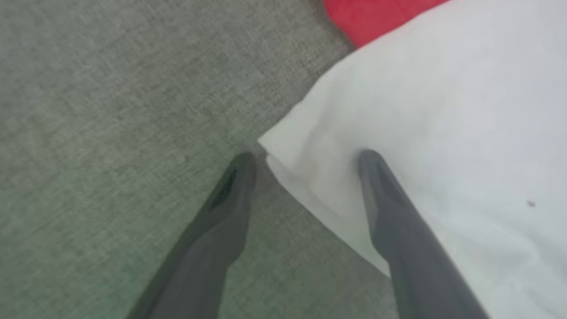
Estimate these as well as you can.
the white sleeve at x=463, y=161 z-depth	9.2 cm
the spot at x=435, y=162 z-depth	9.1 cm
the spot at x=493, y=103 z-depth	9.3 cm
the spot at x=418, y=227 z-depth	7.0 cm
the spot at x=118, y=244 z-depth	9.1 cm
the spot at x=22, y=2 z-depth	8.4 cm
